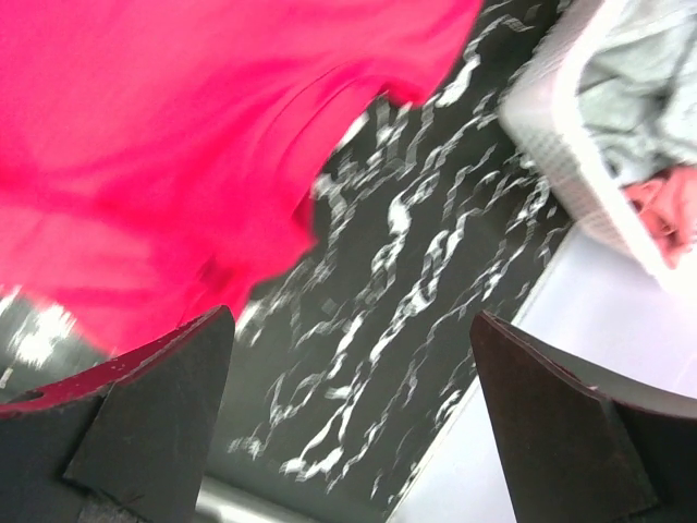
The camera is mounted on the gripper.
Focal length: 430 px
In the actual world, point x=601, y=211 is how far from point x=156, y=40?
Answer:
36.3 centimetres
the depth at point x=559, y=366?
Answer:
9.2 centimetres
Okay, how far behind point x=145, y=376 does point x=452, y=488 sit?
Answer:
35.1 centimetres
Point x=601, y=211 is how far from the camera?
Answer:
36.3 centimetres
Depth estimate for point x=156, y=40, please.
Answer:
26.3 centimetres
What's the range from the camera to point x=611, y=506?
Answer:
7.0 centimetres
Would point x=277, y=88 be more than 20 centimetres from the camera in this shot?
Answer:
yes
